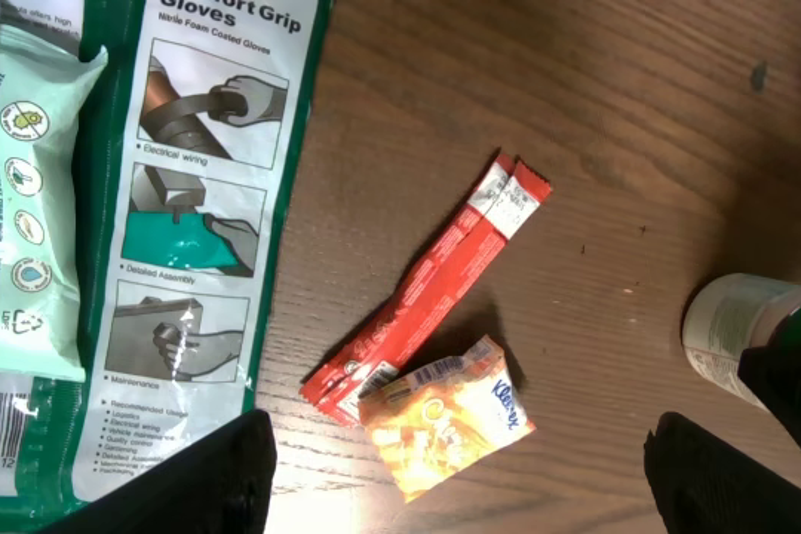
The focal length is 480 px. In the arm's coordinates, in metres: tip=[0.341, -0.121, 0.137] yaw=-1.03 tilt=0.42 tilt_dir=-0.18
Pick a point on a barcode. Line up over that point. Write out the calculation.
Barcode: pixel (2, 417)
Going straight down, the gripper lands at: (372, 294)
Error right in the image ≈ -0.149 m
Error up in the image ≈ -0.041 m
Image right, in the arm's axes = (cos(yaw), sin(yaw)) = (cos(-1.03), sin(-1.03)) = (0.515, -0.857)
Image up, in the arm's axes = (-sin(yaw), cos(yaw)) = (0.857, 0.515)
Move = error right × image right + error up × image up = -0.149 × (0.515, -0.857) + (-0.041) × (0.857, 0.515) = (-0.112, 0.107) m
Goal = tip + move = (0.341, -0.121) + (-0.112, 0.107) = (0.229, -0.014) m
Distance to move = √((-0.112)² + 0.107²) = 0.155 m
Lined up before moving (within 0.02 m)? 0.155 ≥ 0.02, so no
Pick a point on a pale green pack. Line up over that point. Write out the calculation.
Pale green pack: pixel (37, 82)
Going straight down, the gripper lands at: (372, 294)
Error right in the image ≈ -0.112 m
Error up in the image ≈ 0.083 m
Image right, in the arm's axes = (cos(yaw), sin(yaw)) = (cos(-1.03), sin(-1.03)) = (0.515, -0.857)
Image up, in the arm's axes = (-sin(yaw), cos(yaw)) = (0.857, 0.515)
Move = error right × image right + error up × image up = -0.112 × (0.515, -0.857) + 0.083 × (0.857, 0.515) = (0.013, 0.139) m
Goal = tip + move = (0.341, -0.121) + (0.013, 0.139) = (0.354, 0.018) m
Distance to move = √(0.013² + 0.139²) = 0.140 m
Lined up before moving (within 0.02 m)? 0.140 ≥ 0.02, so no
